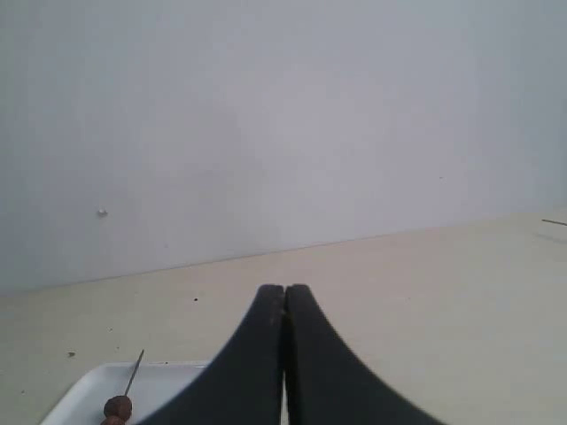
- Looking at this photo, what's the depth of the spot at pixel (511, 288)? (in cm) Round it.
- 50cm.
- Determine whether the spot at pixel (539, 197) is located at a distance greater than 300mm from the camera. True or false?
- True.
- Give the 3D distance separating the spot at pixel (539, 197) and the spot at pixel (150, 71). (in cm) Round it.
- 59cm.
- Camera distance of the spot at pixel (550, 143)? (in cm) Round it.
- 60cm.
